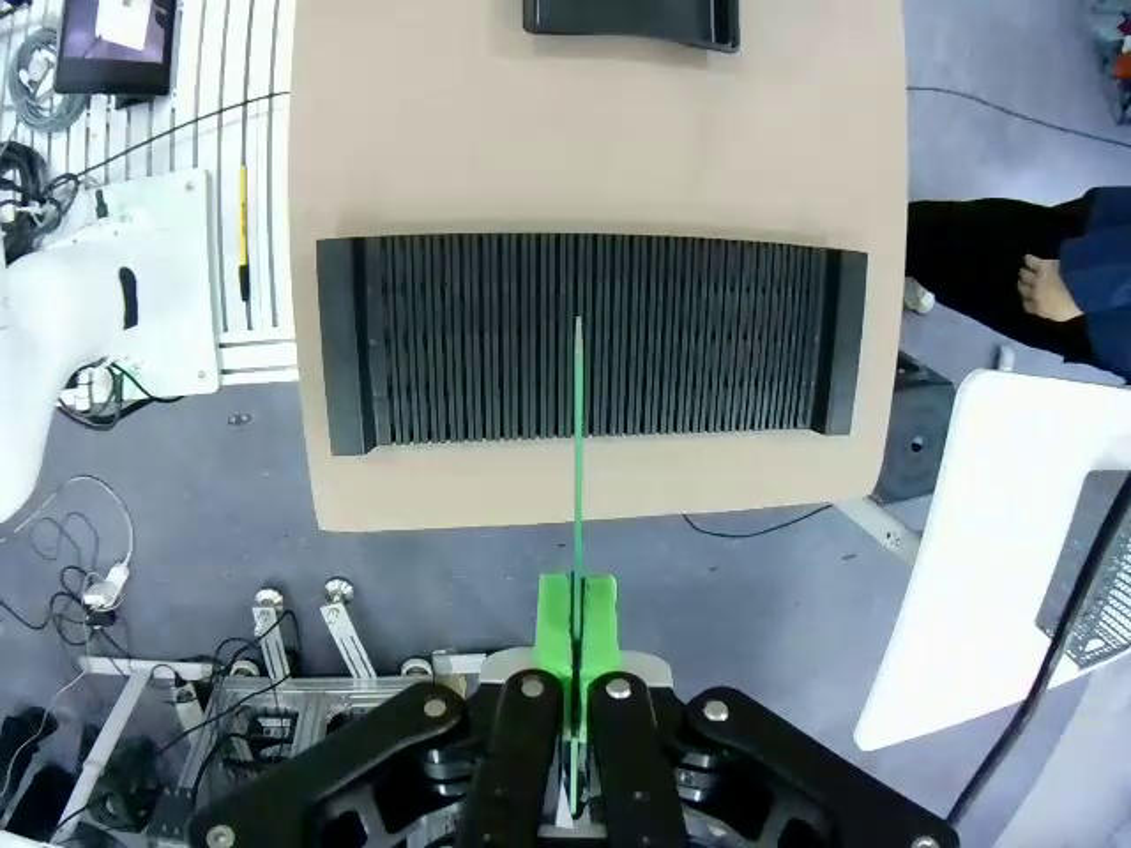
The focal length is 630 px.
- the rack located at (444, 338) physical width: 17.9 cm
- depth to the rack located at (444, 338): 51.8 cm
